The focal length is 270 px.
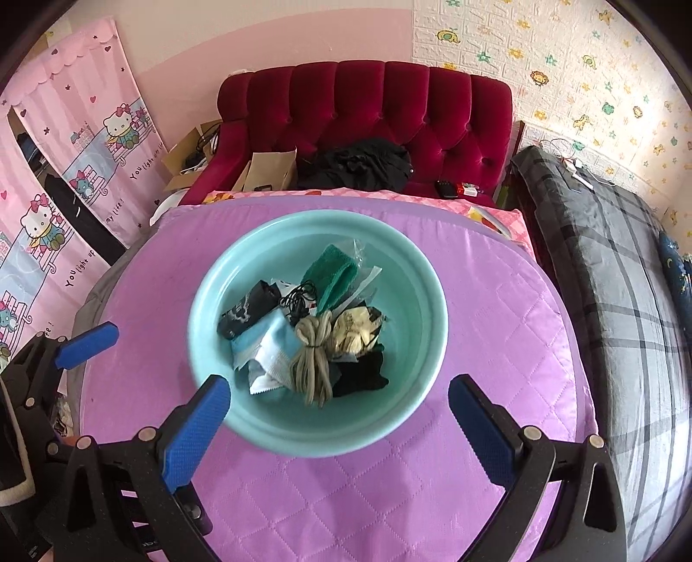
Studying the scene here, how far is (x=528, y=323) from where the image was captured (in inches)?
12.03

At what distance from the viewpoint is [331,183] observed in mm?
845

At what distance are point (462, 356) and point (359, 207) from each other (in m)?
0.292

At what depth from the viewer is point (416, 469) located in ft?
0.812

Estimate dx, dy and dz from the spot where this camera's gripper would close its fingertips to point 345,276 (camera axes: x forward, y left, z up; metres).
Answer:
(0.121, -0.003, 0.059)

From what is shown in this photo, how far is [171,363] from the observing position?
33.1cm

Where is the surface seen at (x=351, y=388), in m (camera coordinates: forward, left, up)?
(0.285, -0.012, -0.099)

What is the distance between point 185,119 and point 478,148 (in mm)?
1480

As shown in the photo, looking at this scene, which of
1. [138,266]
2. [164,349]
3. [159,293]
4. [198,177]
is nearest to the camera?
[164,349]

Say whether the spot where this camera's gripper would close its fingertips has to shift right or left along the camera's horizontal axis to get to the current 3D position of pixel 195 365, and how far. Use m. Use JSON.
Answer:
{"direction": "left", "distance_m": 0.148}

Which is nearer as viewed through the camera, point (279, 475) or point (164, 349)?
point (279, 475)

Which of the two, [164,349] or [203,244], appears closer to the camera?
[164,349]

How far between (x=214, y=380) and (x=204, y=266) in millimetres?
363

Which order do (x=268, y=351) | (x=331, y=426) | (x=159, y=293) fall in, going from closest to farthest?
(x=331, y=426) < (x=268, y=351) < (x=159, y=293)

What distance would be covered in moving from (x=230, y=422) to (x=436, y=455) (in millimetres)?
223

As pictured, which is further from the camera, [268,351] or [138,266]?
[138,266]

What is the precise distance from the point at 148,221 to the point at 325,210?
1.390m

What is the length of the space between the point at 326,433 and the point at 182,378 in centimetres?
24.0

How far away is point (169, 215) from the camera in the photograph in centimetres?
46.2

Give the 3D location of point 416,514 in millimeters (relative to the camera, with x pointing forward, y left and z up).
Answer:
(219, -85, -242)

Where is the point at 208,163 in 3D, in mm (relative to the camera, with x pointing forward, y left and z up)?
(935, 572, 588)

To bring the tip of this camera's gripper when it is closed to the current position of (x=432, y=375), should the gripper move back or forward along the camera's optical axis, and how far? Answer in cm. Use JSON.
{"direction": "forward", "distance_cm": 8.3}

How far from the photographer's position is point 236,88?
0.793 metres

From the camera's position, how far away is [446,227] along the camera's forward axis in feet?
1.322

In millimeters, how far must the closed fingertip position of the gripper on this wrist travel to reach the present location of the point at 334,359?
135

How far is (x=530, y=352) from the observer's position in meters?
0.287

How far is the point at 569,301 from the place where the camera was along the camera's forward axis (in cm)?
63.5
